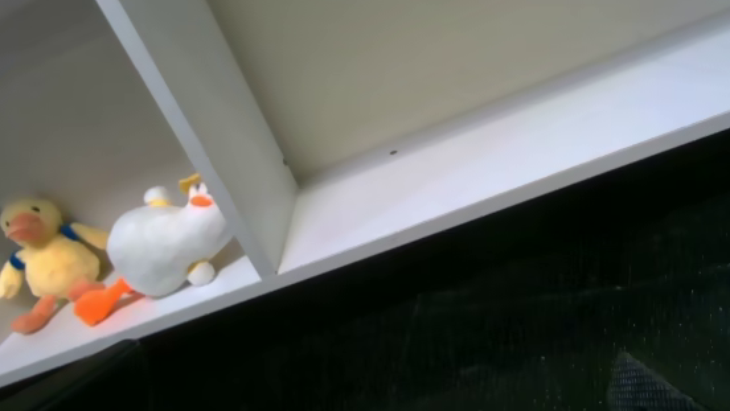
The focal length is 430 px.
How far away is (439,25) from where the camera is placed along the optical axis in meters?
0.45

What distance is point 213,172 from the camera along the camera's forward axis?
0.933ft

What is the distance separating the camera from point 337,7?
433 mm

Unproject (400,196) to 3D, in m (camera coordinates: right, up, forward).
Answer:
(0.029, 0.007, 0.361)

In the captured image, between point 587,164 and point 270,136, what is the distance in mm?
295

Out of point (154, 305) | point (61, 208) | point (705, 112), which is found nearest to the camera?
point (705, 112)

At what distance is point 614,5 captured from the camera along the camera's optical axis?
462mm

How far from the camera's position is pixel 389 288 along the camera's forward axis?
15.85 inches

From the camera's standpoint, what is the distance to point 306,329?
39.7cm

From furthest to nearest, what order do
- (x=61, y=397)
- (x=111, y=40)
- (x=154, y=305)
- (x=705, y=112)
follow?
(x=111, y=40)
(x=154, y=305)
(x=705, y=112)
(x=61, y=397)

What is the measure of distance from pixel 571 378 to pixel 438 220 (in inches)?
5.07

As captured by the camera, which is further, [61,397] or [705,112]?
[705,112]

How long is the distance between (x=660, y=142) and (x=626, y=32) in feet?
0.81

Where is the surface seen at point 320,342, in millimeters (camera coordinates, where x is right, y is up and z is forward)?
(-39, -120, 374)

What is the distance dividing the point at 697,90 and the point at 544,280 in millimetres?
183

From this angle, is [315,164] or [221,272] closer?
[221,272]

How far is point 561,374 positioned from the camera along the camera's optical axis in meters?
0.27

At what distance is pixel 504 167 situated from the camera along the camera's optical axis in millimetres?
336

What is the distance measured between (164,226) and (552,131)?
1.058ft

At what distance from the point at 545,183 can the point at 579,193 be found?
13.7cm

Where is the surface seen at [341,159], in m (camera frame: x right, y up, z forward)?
(-0.027, 0.053, 0.499)

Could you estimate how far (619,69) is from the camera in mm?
434

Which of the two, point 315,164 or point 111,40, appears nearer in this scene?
point 111,40
